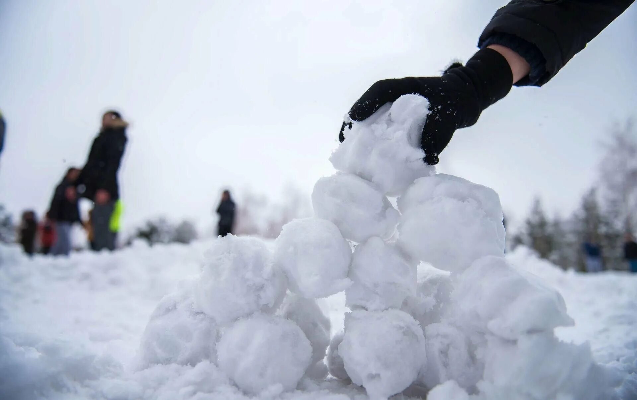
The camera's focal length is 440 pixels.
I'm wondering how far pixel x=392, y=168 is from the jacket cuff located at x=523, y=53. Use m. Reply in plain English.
roughly 0.260 meters

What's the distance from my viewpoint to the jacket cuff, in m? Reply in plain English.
That's 0.586 meters.

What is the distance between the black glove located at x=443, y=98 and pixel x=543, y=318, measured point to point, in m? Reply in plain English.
I get 0.268 meters.

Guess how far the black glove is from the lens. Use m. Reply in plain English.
Close to 0.527 meters.

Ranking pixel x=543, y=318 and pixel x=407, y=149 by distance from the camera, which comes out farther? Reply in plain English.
It would be pixel x=407, y=149.

